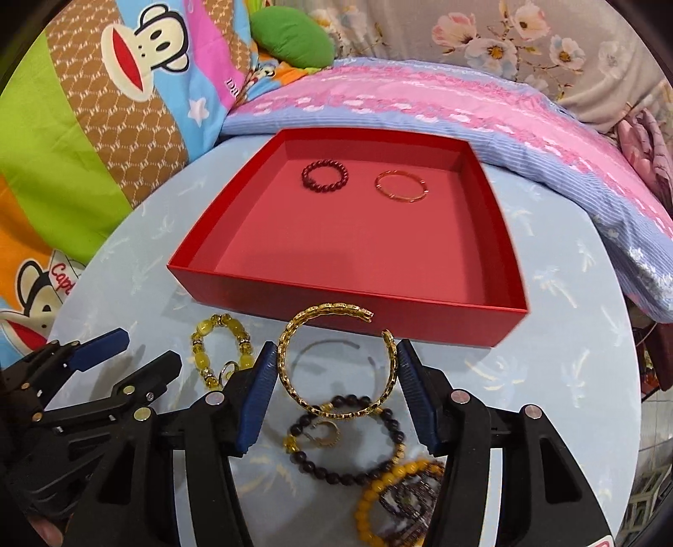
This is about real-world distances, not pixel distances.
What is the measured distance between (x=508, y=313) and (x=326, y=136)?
0.934ft

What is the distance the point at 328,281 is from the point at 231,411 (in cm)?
13.9

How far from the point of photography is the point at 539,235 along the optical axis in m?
0.217

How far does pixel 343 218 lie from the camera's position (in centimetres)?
24.5

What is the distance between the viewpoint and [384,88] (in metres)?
0.463

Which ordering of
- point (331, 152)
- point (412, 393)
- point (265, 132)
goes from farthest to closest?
point (265, 132) > point (331, 152) > point (412, 393)

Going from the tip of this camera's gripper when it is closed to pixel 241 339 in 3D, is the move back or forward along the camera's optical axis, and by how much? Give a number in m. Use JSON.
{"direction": "forward", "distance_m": 0.046}

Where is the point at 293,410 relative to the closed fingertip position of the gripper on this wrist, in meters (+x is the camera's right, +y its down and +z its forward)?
(-0.029, 0.043, 0.018)

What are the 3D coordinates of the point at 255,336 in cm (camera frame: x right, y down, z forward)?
(-6.0, 3.9, 18.0)

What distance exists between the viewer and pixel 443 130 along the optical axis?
1.001ft

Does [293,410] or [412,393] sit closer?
[412,393]

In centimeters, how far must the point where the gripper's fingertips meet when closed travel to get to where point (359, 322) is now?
3.5

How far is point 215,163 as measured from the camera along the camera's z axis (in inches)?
14.33

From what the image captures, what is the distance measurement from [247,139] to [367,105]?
0.228 metres

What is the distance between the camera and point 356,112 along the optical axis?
0.359m

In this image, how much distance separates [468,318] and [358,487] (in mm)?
116

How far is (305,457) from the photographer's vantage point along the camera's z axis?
0.416 feet

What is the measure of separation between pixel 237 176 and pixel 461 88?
0.707 meters

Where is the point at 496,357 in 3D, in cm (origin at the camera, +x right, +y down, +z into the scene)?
(11.1, 5.2, 15.3)

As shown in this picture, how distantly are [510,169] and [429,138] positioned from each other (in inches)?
5.73

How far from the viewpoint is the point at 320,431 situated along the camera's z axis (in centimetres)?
13.8

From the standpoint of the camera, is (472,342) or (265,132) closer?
(472,342)

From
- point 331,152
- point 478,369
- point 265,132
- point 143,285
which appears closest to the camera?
point 478,369

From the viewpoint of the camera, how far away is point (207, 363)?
0.167m

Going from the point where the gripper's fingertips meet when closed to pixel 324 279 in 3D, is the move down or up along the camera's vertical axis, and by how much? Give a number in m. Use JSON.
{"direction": "up", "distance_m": 0.039}

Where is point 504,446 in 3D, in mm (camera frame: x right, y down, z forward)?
(55, 54, 60)
